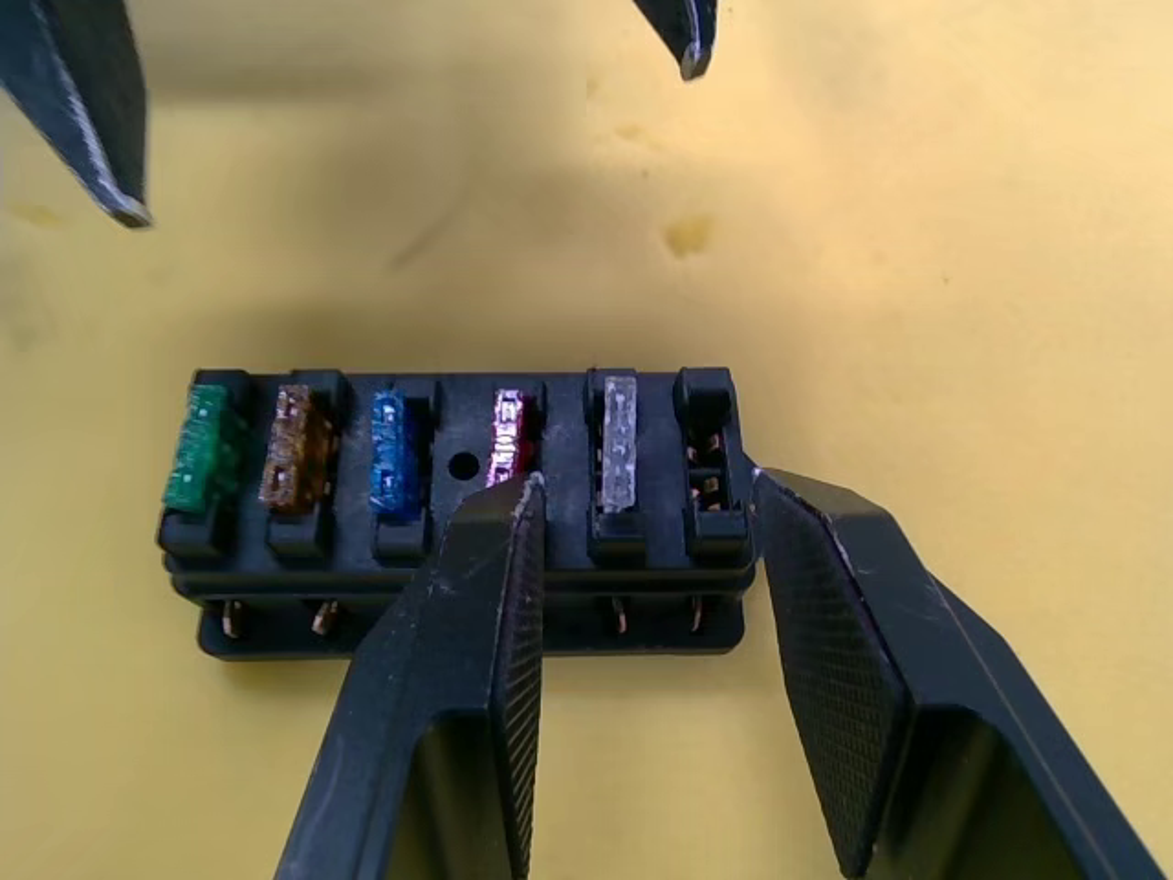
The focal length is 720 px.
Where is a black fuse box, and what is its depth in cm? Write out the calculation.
Location: (649, 576)
Edges: (162, 515), (746, 513)
Apparent size = sqrt((746 - 162)^2 + (515 - 513)^2) = 584 px
Physical size ≈ 8.6 cm
Distance = focal length * physical size / apparent size = 720 * 8.6 / 584 = 10.6 cm
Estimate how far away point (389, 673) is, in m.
0.062
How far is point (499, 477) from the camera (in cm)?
10.9
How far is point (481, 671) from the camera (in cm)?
6.1
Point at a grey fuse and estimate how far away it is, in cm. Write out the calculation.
Location: (616, 494)
Edges: (617, 510), (620, 377)
Apparent size = sqrt((620 - 617)^2 + (510 - 377)^2) = 133 px
Physical size ≈ 2.1 cm
Distance = focal length * physical size / apparent size = 720 * 2.1 / 133 = 11.4 cm
